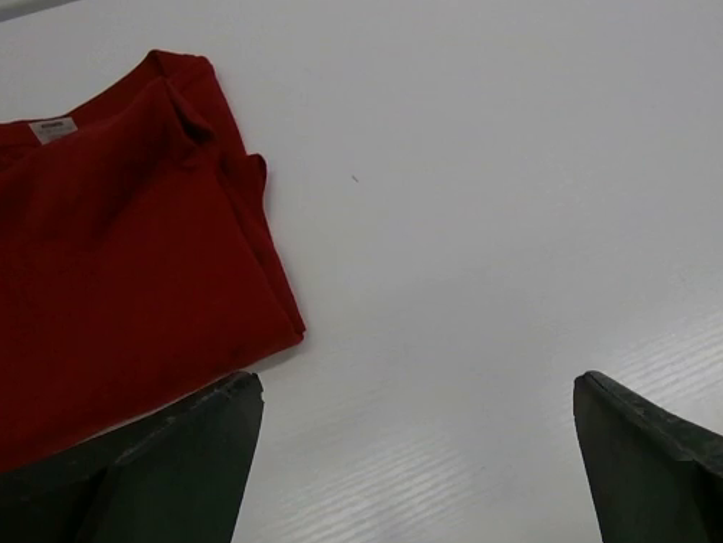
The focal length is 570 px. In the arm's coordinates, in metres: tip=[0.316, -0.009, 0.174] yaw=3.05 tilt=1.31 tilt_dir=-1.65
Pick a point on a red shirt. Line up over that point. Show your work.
Red shirt: pixel (133, 285)
Where the gripper would land: (444, 476)
Error right in the image ≈ -0.171 m
Error up in the image ≈ 0.100 m
Image right, in the arm's axes = (cos(yaw), sin(yaw)) = (cos(3.05), sin(3.05)) = (-0.996, 0.091)
Image up, in the arm's axes = (-sin(yaw), cos(yaw)) = (-0.091, -0.996)
Move = error right × image right + error up × image up = -0.171 × (-0.996, 0.091) + 0.100 × (-0.091, -0.996) = (0.161, -0.115) m
New position = tip + move = (0.316, -0.009) + (0.161, -0.115) = (0.477, -0.124) m
Length of the move = √(0.161² + (-0.115)²) = 0.198 m
Lined up to begin with (within 0.02 m)? 0.198 ≥ 0.02, so no
